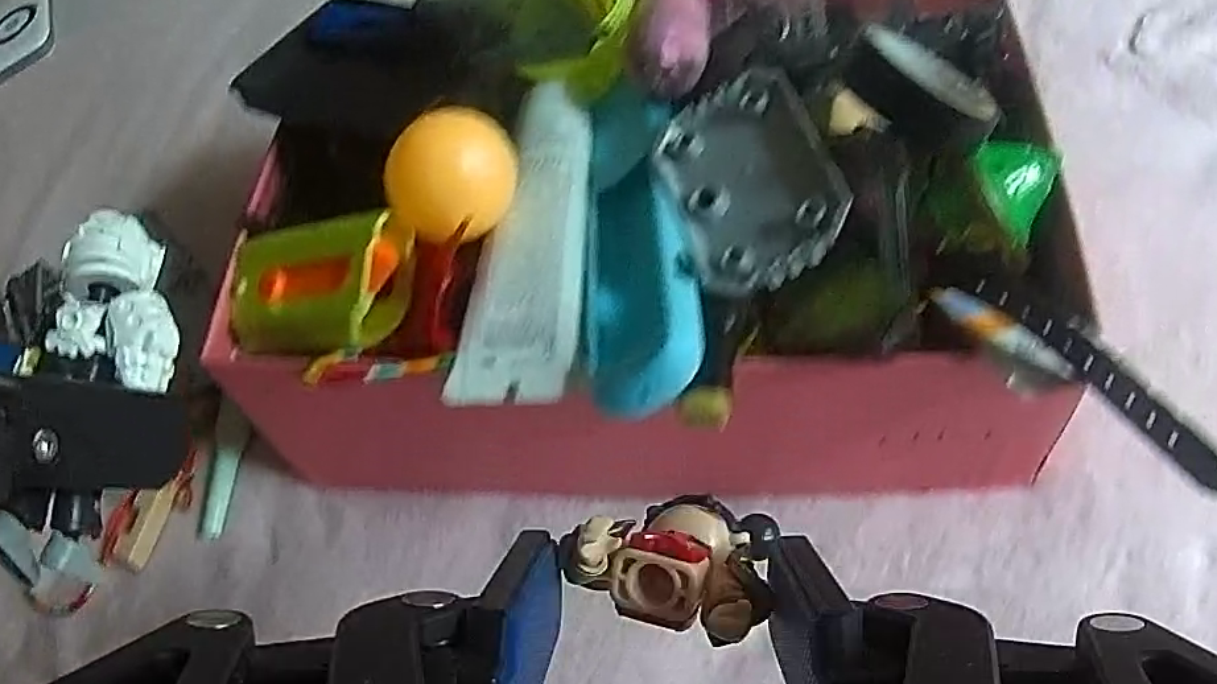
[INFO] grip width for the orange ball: 39 mm
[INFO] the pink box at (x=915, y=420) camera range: 294 mm
